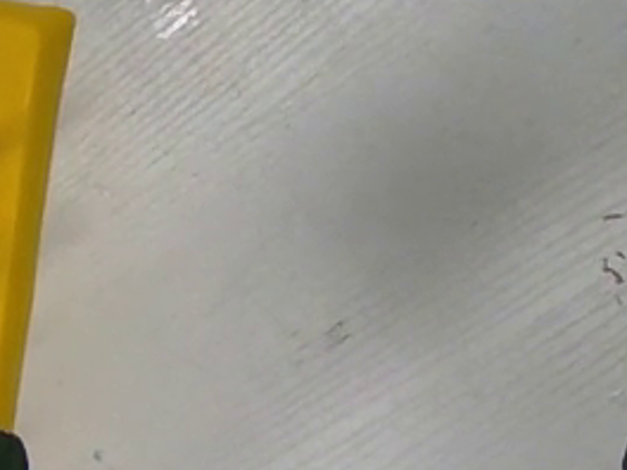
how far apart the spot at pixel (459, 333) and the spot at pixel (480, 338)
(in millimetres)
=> Around 7 mm
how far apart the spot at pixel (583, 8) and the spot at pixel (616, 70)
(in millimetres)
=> Around 19 mm
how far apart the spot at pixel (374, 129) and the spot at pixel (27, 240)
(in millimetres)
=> Around 106 mm
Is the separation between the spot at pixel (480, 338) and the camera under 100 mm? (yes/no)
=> No
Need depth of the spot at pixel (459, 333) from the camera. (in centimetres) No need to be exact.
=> Around 31 cm
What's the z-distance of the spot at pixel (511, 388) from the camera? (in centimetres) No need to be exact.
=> Around 31 cm
